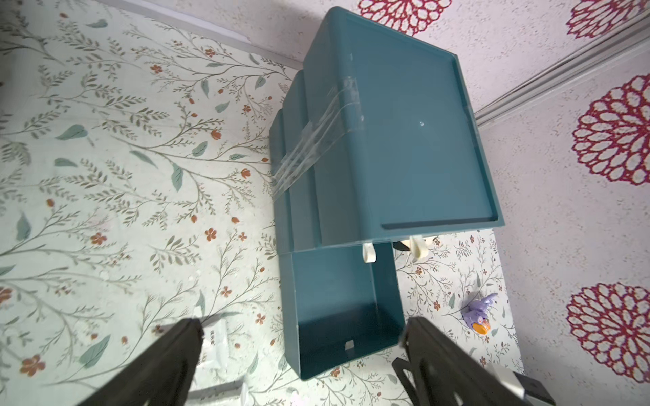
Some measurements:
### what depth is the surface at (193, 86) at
roughly 14.6 inches

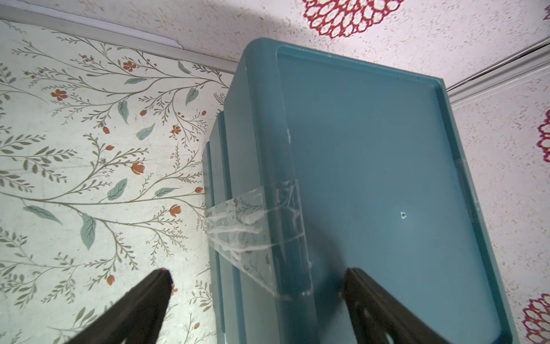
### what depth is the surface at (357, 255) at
roughly 3.9 inches

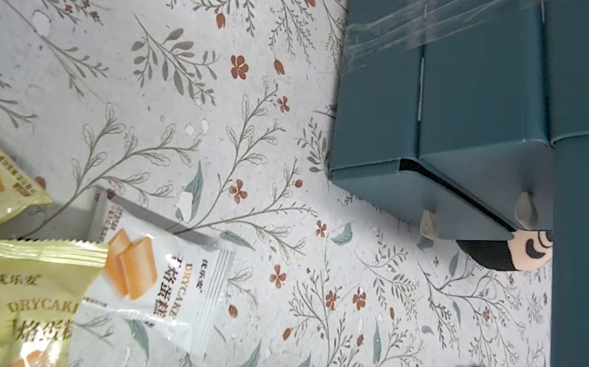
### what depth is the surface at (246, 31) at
roughly 11.4 inches

